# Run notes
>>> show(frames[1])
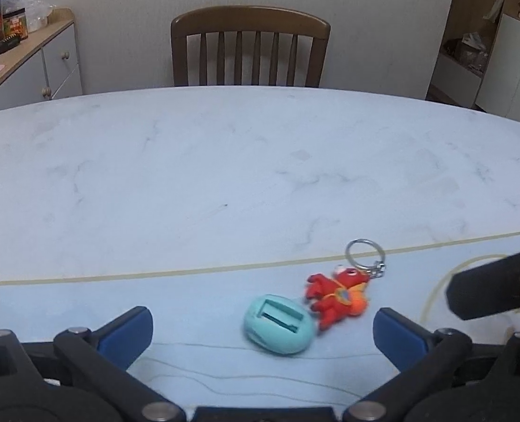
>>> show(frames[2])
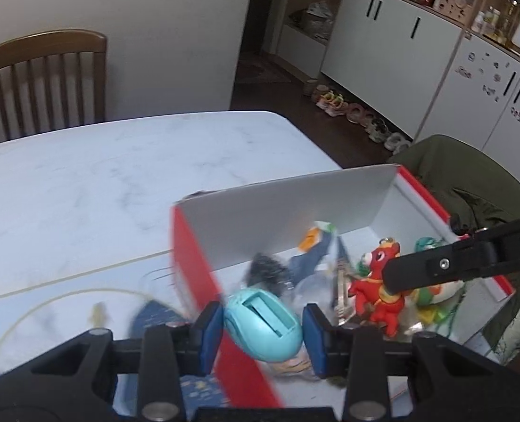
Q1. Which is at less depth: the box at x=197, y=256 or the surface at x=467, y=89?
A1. The box at x=197, y=256.

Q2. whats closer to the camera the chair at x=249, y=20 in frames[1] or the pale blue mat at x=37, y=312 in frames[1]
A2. The pale blue mat.

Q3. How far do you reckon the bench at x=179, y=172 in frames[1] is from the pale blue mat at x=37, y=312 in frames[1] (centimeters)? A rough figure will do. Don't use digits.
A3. Seventeen centimetres.

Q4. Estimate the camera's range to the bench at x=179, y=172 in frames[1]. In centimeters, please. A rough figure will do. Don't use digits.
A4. Thirty-one centimetres.

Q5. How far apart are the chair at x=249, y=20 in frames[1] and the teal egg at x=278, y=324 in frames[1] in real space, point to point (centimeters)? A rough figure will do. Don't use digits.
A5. Ninety-two centimetres.

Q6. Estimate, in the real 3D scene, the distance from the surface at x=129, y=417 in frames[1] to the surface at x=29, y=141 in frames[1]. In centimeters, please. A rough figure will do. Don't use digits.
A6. Thirty-nine centimetres.

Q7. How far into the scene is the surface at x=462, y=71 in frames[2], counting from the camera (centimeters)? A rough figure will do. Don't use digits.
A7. One hundred sixty centimetres.

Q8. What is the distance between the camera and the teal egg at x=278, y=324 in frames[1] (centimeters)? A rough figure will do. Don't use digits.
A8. Eighteen centimetres.

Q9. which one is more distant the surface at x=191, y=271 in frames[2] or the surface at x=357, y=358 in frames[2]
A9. The surface at x=191, y=271 in frames[2].

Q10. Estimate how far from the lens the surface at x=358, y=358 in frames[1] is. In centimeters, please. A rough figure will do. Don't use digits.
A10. Nineteen centimetres.

